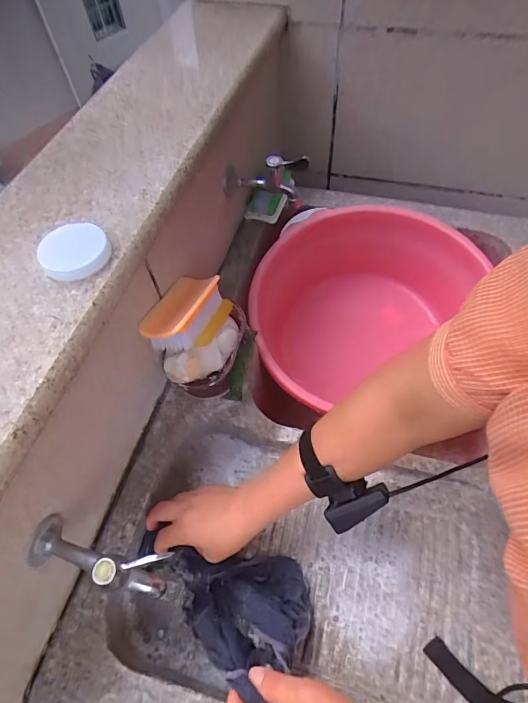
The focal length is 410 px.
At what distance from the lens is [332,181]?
3.586 ft

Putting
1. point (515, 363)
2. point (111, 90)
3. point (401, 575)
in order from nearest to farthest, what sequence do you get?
point (515, 363) < point (401, 575) < point (111, 90)

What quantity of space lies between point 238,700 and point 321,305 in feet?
2.468

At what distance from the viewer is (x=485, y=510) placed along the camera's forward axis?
1.727ft

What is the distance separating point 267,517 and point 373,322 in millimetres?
660

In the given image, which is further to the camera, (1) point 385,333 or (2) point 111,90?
(1) point 385,333

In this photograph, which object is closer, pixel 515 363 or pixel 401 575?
pixel 515 363

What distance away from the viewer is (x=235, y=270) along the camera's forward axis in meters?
0.777

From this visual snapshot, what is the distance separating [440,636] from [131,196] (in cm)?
62.5

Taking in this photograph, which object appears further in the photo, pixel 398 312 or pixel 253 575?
pixel 398 312

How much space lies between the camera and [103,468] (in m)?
0.505

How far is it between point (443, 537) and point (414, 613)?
95 mm

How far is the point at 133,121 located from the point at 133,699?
2.359ft

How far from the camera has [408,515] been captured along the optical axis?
0.545 meters

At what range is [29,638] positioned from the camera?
438 millimetres

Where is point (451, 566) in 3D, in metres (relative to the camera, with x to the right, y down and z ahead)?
(0.228, 0.261, 0.503)

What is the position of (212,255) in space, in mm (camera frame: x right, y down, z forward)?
(-116, -215, 925)

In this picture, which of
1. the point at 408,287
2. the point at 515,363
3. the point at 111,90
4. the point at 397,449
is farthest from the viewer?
the point at 408,287

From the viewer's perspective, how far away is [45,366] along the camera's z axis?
367 mm

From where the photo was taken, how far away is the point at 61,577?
1.530ft

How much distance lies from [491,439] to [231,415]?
15.34 inches

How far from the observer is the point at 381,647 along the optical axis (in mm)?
473

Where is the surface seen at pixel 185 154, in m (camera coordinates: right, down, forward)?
(-0.105, -0.261, 0.549)
